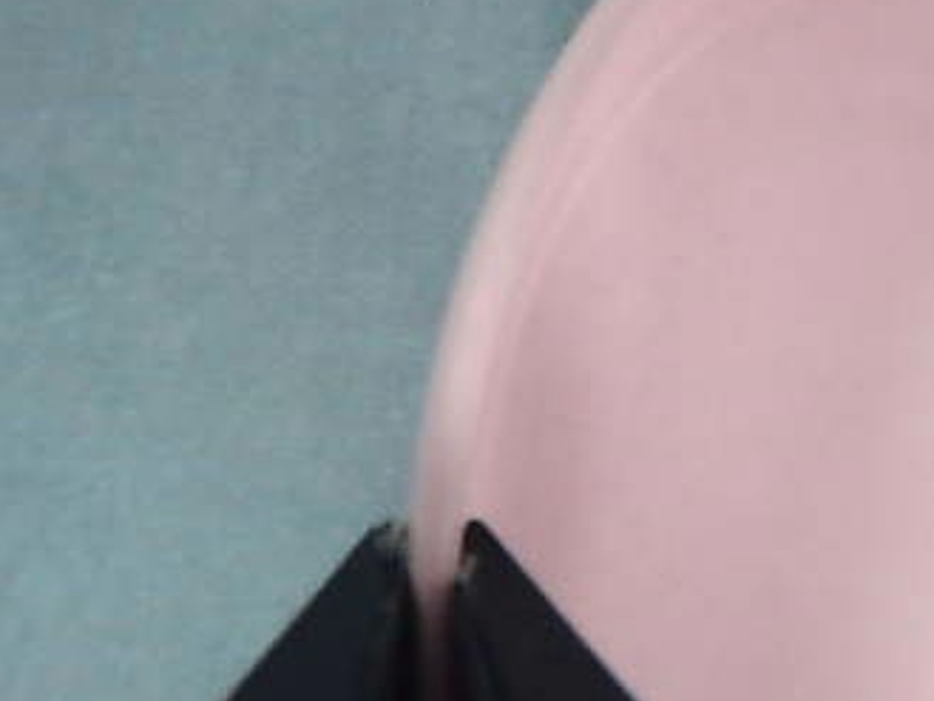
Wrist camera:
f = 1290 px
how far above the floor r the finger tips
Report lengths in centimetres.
The drop is 32.9 centimetres.
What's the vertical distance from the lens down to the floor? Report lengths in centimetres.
It's 45.4 centimetres up.
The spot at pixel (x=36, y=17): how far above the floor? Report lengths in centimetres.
Its height is 0.0 centimetres.
